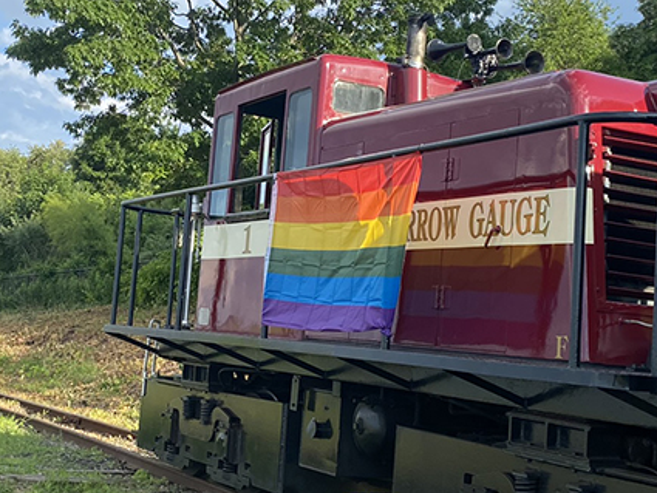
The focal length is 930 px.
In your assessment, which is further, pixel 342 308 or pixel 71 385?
pixel 71 385

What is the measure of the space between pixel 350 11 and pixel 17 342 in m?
11.3

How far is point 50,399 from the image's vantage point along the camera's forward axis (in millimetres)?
15497

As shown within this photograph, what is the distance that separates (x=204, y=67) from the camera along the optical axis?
18.3 meters

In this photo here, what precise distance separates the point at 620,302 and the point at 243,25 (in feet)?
49.7

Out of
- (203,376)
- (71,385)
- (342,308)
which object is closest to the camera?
(342,308)

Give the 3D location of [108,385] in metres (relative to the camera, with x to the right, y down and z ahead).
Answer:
(-3.82, 2.43, 15.95)

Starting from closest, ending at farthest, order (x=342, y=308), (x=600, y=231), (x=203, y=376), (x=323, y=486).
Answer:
(x=600, y=231) → (x=342, y=308) → (x=323, y=486) → (x=203, y=376)

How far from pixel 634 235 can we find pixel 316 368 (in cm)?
240

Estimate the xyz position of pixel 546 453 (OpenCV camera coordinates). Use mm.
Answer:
(1062, 1018, 4719)

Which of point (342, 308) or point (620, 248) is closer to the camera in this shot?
point (620, 248)

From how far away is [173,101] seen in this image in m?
18.4

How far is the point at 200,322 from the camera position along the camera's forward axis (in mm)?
8082

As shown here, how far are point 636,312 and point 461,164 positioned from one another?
4.70 ft

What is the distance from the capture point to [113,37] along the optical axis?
56.9 feet

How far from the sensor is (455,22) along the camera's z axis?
19369 mm

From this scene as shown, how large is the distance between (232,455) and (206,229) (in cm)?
199

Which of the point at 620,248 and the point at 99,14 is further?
the point at 99,14

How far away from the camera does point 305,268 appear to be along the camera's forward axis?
623 cm

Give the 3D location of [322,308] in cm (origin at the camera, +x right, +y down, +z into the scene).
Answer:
(-4, 39, 598)

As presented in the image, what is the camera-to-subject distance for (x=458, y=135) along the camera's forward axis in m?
5.88

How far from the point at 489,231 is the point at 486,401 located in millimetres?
1007

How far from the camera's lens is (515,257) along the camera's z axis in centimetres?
523
